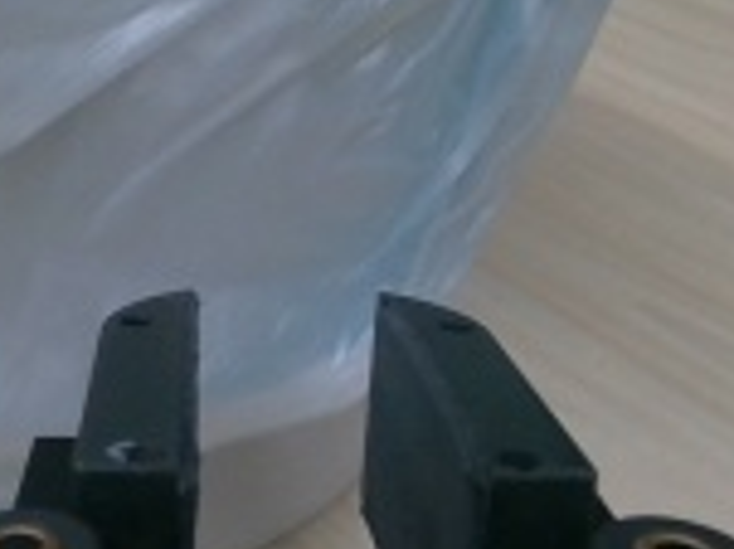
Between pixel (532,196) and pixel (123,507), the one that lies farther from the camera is pixel (532,196).
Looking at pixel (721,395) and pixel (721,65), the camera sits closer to pixel (721,395).
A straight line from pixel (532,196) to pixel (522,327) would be 59mm long.
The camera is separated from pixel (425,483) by 89mm.
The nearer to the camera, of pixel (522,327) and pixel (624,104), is pixel (522,327).
